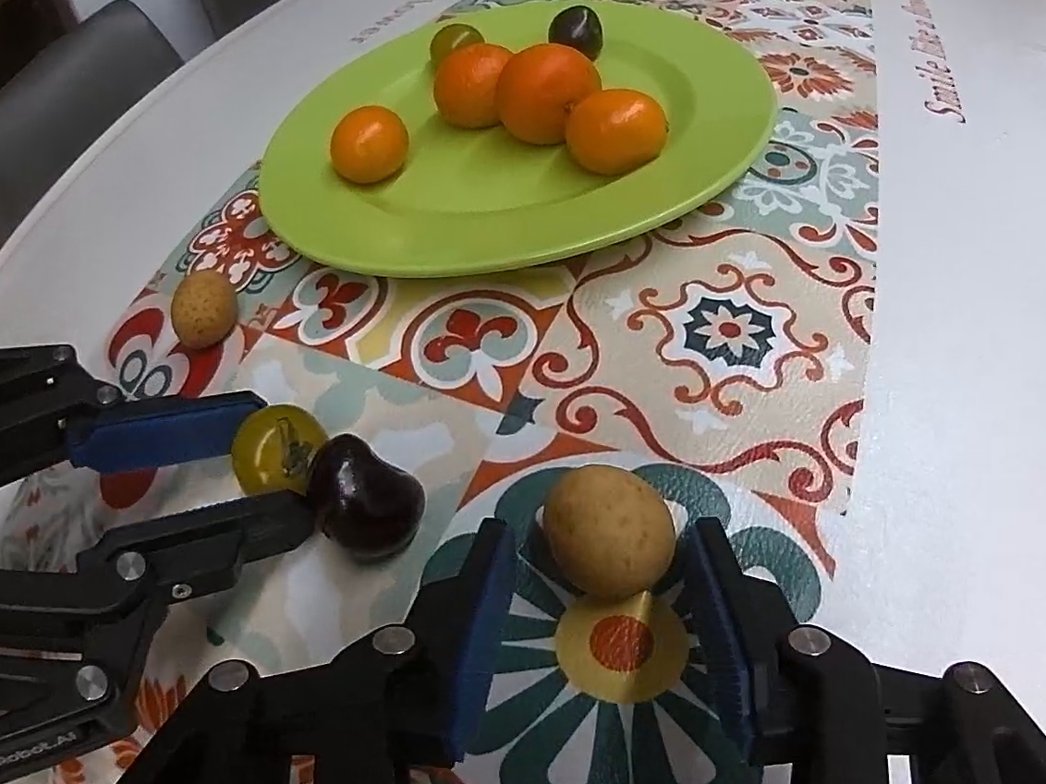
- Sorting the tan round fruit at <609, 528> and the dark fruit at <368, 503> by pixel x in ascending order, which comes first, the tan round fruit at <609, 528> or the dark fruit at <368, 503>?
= the dark fruit
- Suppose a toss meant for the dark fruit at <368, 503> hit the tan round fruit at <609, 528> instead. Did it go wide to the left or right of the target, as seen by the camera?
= right
